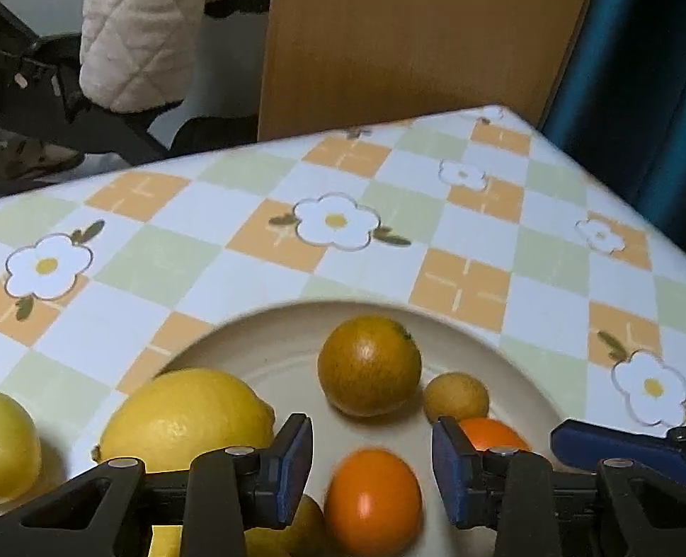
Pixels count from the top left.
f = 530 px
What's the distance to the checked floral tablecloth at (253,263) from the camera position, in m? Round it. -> 0.30
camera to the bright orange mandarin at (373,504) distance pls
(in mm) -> 167
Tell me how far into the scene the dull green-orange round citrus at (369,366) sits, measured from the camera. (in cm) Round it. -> 20
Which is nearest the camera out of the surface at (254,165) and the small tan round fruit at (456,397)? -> small tan round fruit at (456,397)
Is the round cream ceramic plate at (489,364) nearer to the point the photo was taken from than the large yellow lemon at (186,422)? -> no
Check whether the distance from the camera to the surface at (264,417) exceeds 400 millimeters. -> no
